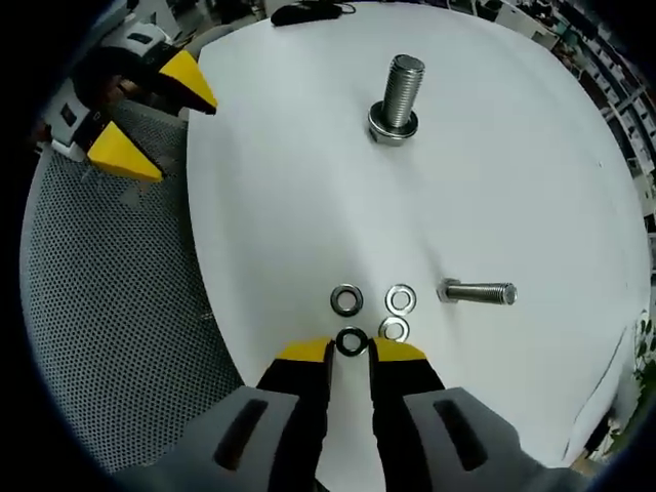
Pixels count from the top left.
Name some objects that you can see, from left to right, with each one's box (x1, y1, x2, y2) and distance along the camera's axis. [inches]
1. silver metal bolt: [368, 54, 424, 147], 4.9 in
2. silver metal bolt: [437, 279, 518, 305], 4.6 in

